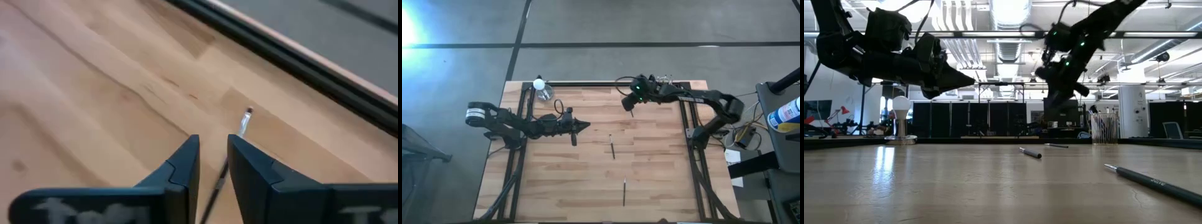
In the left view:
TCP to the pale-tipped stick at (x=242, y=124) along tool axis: 10.7 centimeters
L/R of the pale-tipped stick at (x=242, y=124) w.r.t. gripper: Right
